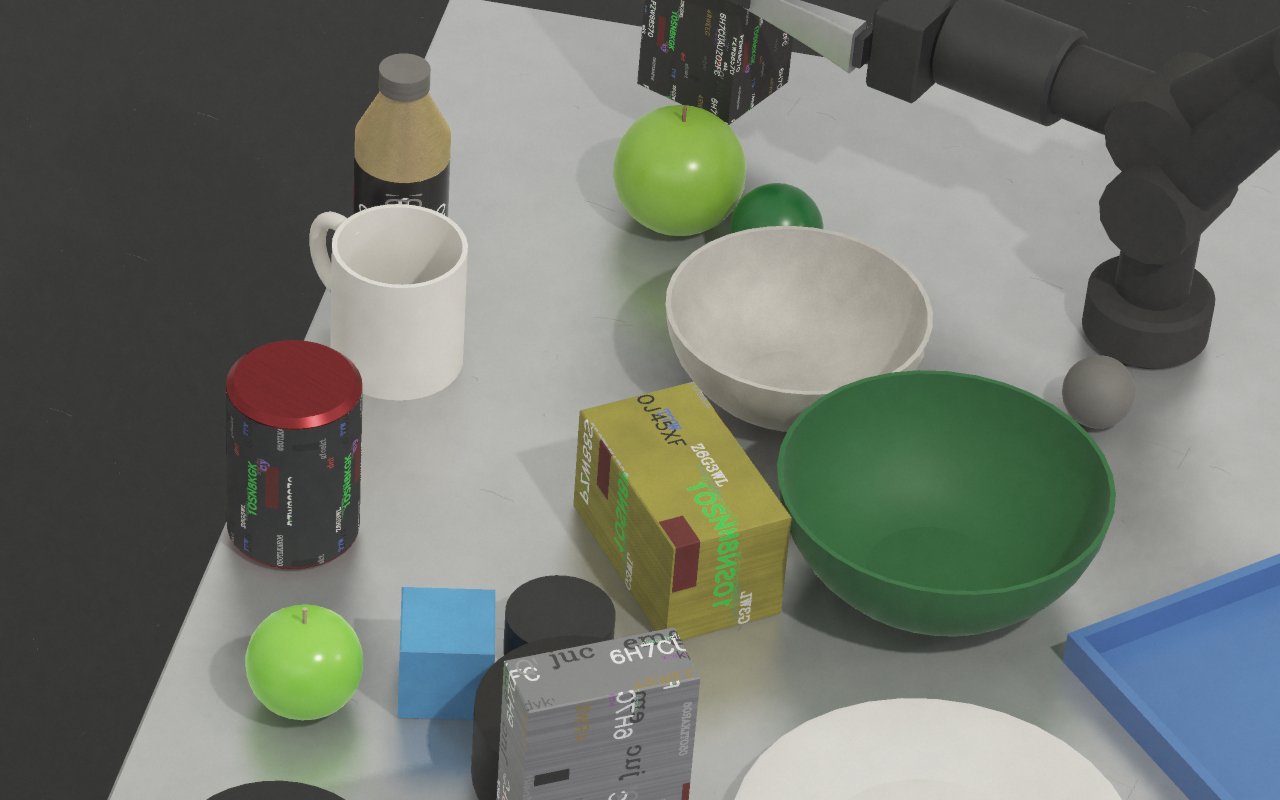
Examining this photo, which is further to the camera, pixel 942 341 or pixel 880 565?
pixel 942 341

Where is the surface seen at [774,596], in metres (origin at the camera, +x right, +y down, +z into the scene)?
(0.074, 0.108, 2.264)

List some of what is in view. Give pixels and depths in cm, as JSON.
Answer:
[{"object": "bowl", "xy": [944, 499], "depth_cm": 234.1}, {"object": "cube", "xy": [444, 650], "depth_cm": 216.5}]

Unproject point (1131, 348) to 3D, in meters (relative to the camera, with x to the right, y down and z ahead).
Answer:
(0.292, -0.031, 2.447)

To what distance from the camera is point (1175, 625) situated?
2283mm

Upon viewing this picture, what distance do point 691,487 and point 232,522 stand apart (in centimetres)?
25.7

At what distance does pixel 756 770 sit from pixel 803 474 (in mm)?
214

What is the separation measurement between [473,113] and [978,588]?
52.1cm

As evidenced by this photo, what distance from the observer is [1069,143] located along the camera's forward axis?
262.9 cm

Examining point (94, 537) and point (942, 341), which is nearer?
point (942, 341)

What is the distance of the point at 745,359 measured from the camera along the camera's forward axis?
2.436 m

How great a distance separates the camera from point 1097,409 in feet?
7.833

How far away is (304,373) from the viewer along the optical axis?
2238 millimetres

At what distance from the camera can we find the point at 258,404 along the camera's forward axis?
2.216 meters

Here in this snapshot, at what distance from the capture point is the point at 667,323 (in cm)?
238.5

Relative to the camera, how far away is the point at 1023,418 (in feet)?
7.633

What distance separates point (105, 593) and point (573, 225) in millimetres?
898

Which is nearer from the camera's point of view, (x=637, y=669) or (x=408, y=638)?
(x=637, y=669)
